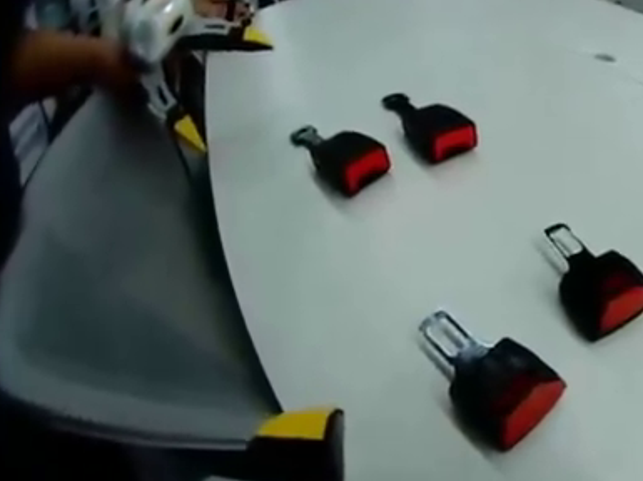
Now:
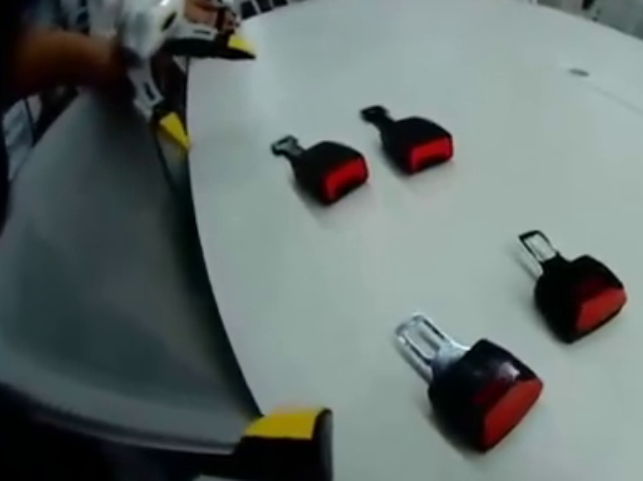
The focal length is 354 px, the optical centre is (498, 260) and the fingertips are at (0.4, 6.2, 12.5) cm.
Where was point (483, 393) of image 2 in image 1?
[505, 392]
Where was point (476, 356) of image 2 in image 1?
[499, 354]
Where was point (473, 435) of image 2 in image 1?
[494, 434]
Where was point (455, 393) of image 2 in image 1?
[476, 392]
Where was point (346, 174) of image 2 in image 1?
[367, 165]
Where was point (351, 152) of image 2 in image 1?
[372, 142]
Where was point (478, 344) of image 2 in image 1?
[501, 342]
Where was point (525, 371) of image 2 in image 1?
[547, 371]
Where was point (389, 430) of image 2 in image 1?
[410, 428]
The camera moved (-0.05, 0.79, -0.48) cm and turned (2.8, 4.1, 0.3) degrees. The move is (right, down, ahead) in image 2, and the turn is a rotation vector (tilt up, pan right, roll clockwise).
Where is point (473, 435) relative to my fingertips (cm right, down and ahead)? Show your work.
In image 1: (494, 434)
Lens distortion: noticeable, but triangulation still works here
Without the rotation = (494, 434) rotated by (-2.8, -4.1, -0.3) degrees = (469, 457)
Parallax in y = 457 - 435 = 22 px
Pixels from centre = 457 - 260 = 197 px
Depth = (focal length · move down - pixels from centre · move ahead) / parallax = (354 · 0.79 - 197 · (-0.48)) / 22 = (279.66 - (-94.56)) / 22 = 374.22 / 22 = 17.0 cm
Right of the camera ≈ -1.3 cm
Down from the camera ≈ 9.2 cm
Offset = (right, down, depth) - fingertips = (-1.3, 9.2, 17.0) - (0.4, 6.2, 12.5) = (-1.7, 3.0, 4.5) cm
Between the fingers? no
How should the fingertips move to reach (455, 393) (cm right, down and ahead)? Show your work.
In image 1: (476, 392)
Lens distortion: small
Without the rotation = (476, 392) rotated by (-2.8, -4.1, -0.3) degrees = (450, 413)
Parallax in y = 413 - 393 = 20 px
Pixels from centre = 413 - 260 = 153 px
Depth = (focal length · move down - pixels from centre · move ahead) / parallax = (354 · 0.79 - 153 · (-0.48)) / 20 = (279.66 - (-73.44)) / 20 = 353.1 / 20 = 17.7 cm
Right of the camera ≈ -2.3 cm
Down from the camera ≈ 7.0 cm
Offset = (right, down, depth) - fingertips = (-2.3, 7.0, 17.7) - (0.4, 6.2, 12.5) = (-2.7, 0.8, 5.2) cm
Between the fingers? no
